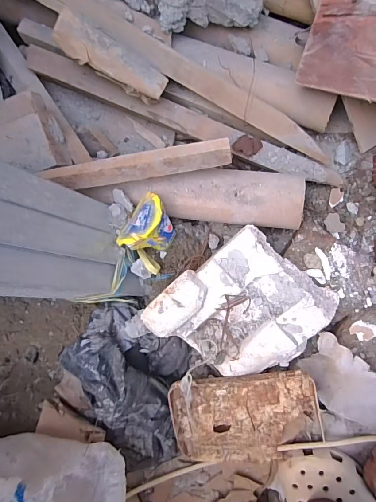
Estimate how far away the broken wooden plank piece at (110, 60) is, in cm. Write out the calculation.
Edges: (54, 24), (163, 91)
Physical size: about 15.4 cm
Apparent size = sqrt((163 - 54)^2 + (91 - 24)^2) = 128 px
Focal length: about 340 px
Depth = focal length * physical size / apparent size = 340 * 15.4 / 128 = 40.9 cm
